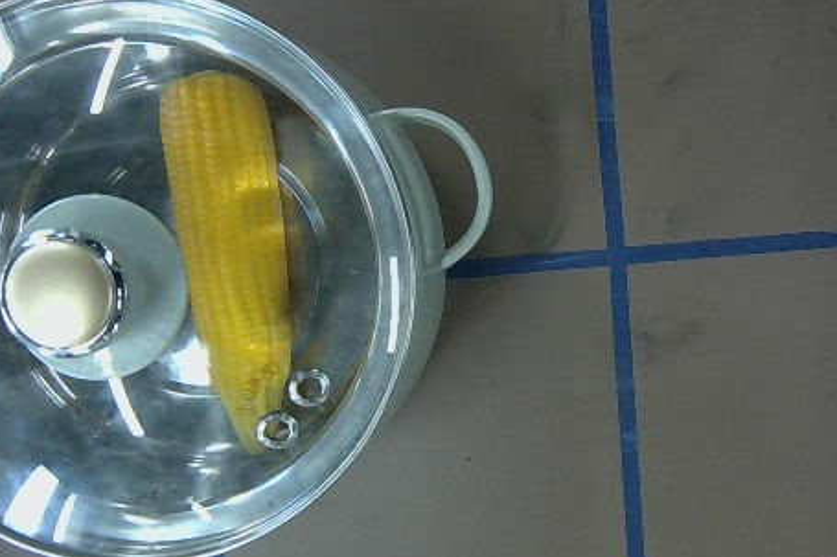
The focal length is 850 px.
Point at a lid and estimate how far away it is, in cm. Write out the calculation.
Position in the image: (26, 462)
Endpoints: (0, 538), (264, 24)
Size in the image = √((264 − 0)² + (538 − 24)²) = 578 px
Physical size ≈ 24.4 cm
Depth = focal length × physical size / size in the image = 850 × 24.4 / 578 = 35.9 cm
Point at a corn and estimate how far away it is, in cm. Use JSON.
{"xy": [230, 249], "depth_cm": 38.9}
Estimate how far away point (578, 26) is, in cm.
47.1
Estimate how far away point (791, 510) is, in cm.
48.7
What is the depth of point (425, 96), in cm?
47.6
